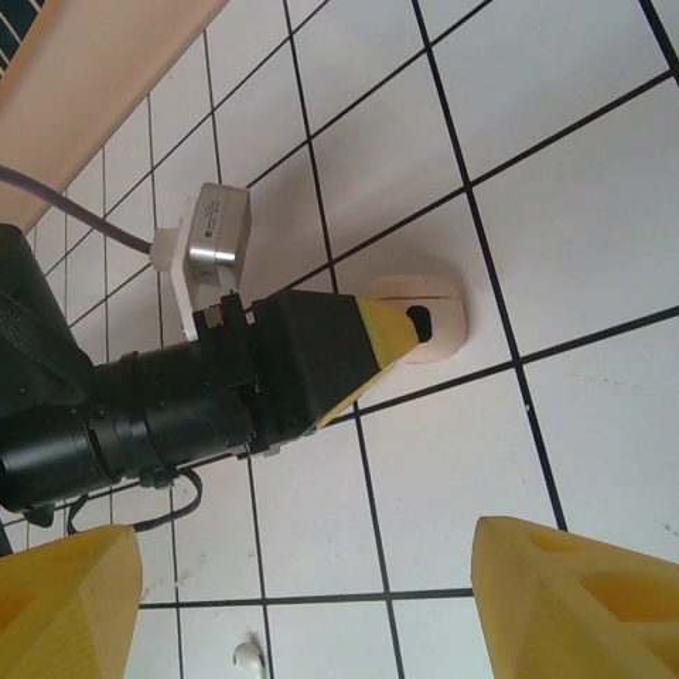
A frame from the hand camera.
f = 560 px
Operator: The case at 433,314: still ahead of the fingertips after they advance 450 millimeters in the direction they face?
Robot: No
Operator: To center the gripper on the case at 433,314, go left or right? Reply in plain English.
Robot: From the hand's current position, the case at 433,314 is to the right.
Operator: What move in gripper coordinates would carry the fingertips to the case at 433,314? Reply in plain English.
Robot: Using the gripper's own axes, the move from the fingertips to the case at 433,314 is 68 millimeters to the right, 37 millimeters down and 186 millimeters forward.
